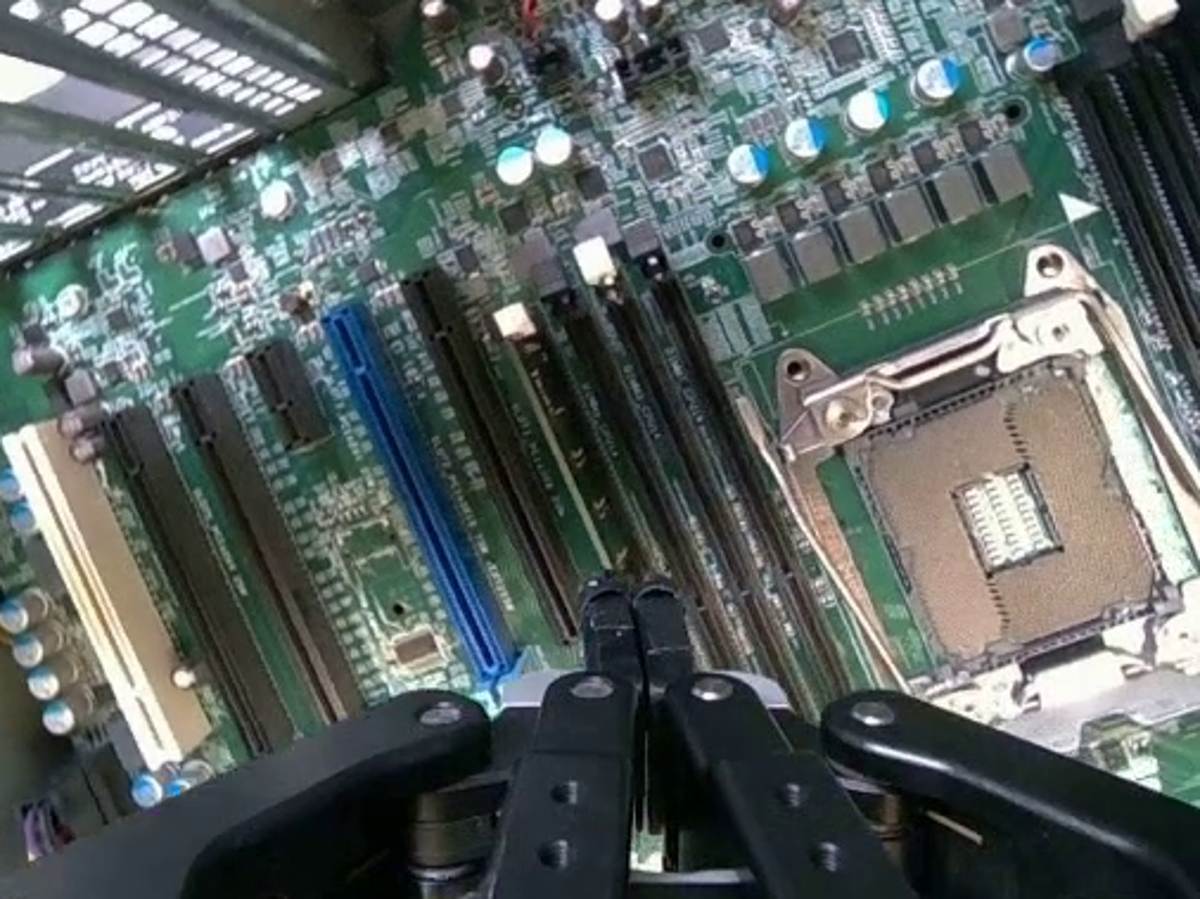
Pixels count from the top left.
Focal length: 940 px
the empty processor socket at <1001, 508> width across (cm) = 5
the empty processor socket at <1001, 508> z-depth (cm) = 20
